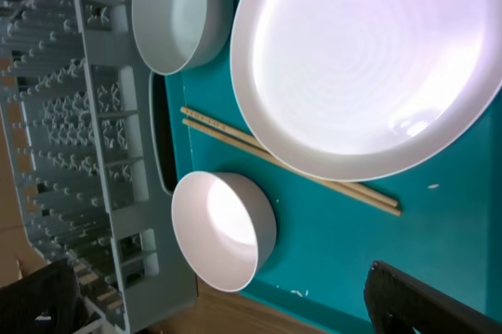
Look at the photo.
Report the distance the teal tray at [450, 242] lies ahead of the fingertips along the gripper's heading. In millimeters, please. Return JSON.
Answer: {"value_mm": 84}
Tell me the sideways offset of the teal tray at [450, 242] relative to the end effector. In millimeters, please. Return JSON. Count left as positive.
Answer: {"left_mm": -148}
